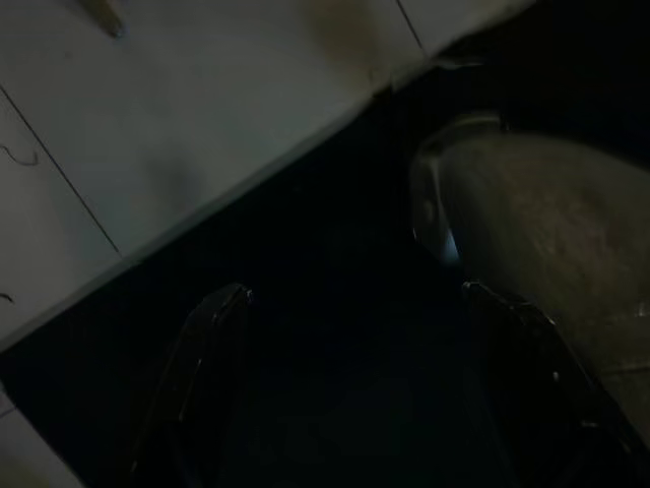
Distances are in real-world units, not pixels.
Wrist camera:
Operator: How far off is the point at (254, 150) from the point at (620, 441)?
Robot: Looks like 55.7 cm.
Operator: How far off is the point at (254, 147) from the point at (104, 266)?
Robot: Looks like 28.1 cm.
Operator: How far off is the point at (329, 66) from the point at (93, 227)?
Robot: Looks like 40.3 cm.
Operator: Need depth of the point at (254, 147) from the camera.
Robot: 57.5 cm or so.
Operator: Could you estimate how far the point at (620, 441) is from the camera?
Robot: Depth: 6.2 cm.
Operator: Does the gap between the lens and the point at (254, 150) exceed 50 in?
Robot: no
